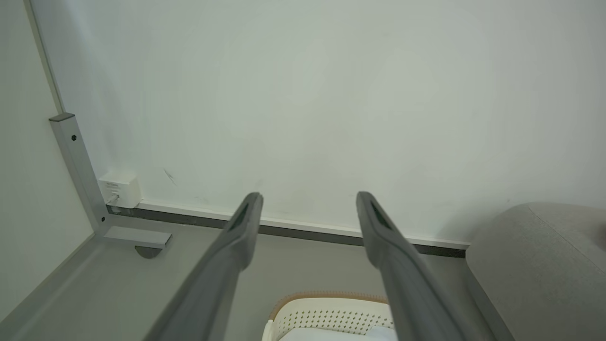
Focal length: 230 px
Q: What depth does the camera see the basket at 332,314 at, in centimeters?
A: ~48.3 cm.
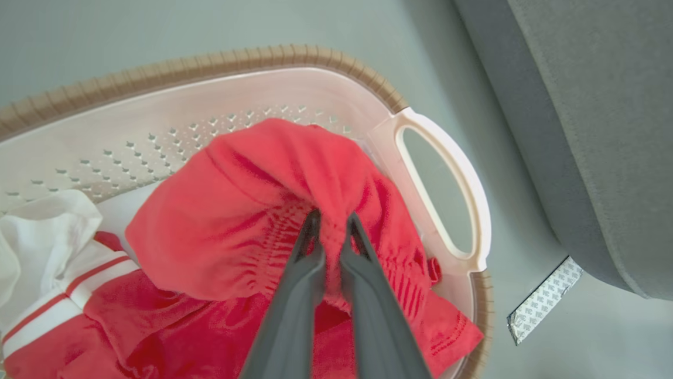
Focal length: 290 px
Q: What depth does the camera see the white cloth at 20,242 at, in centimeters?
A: ~14.4 cm.
